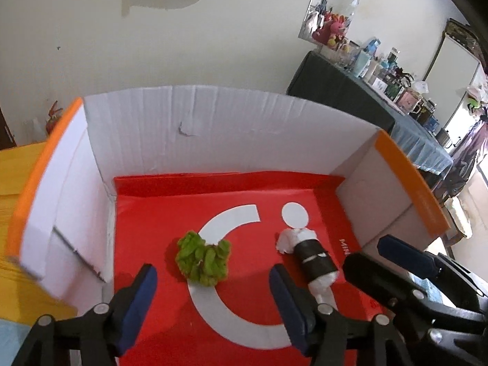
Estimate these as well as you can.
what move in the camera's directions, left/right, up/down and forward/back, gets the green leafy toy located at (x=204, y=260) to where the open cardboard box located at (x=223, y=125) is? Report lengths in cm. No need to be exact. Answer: 1 cm right, 10 cm up and 1 cm forward
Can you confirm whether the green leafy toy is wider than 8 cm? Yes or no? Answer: no
